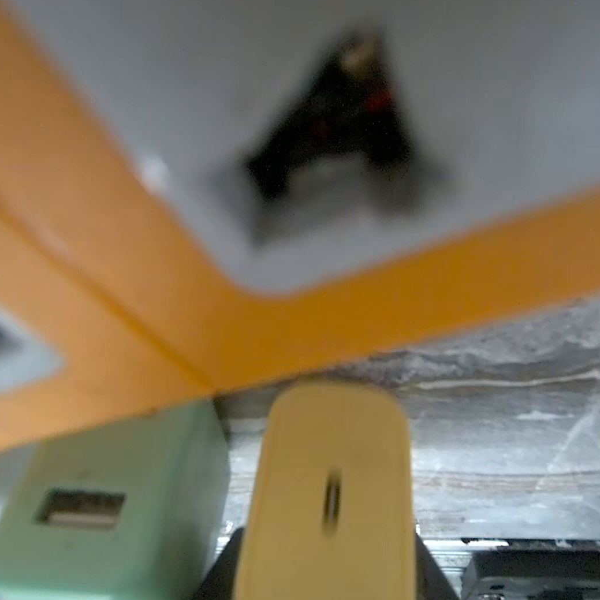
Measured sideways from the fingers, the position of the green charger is 1.4 inches left.
